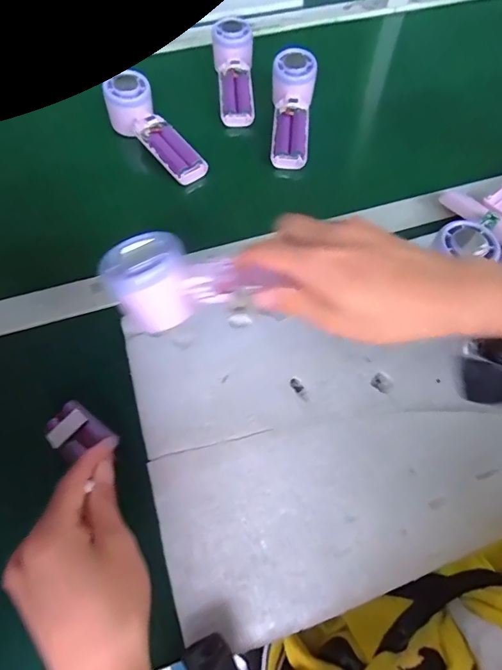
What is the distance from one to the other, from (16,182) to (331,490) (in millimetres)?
571

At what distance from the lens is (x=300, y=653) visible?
1.316 ft

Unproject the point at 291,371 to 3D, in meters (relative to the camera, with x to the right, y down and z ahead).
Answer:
(0.036, 0.033, 0.371)

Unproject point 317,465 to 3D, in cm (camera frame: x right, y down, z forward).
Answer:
(5.3, 10.6, 33.4)

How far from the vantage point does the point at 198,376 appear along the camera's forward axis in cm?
36.7

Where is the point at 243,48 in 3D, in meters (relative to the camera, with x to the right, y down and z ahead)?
(-0.010, -0.393, 0.568)

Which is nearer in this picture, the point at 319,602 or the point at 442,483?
the point at 319,602

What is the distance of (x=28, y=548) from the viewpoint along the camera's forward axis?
22.1 centimetres

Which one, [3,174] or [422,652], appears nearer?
[422,652]

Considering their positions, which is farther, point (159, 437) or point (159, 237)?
point (159, 437)

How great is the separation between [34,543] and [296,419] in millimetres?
205

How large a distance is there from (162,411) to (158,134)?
0.35 meters

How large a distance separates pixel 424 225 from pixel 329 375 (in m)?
0.23

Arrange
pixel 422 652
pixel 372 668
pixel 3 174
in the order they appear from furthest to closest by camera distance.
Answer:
pixel 3 174 > pixel 372 668 > pixel 422 652

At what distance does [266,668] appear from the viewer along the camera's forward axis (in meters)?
0.43

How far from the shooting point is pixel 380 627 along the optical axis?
376 millimetres

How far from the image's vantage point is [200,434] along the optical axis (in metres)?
0.34

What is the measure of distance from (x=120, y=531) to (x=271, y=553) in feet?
0.39

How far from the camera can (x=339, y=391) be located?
36.3 cm

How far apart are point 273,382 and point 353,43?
64.6 cm

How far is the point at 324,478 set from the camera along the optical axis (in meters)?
0.33

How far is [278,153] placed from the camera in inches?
19.98

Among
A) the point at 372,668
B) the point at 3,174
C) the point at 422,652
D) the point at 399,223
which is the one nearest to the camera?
the point at 422,652
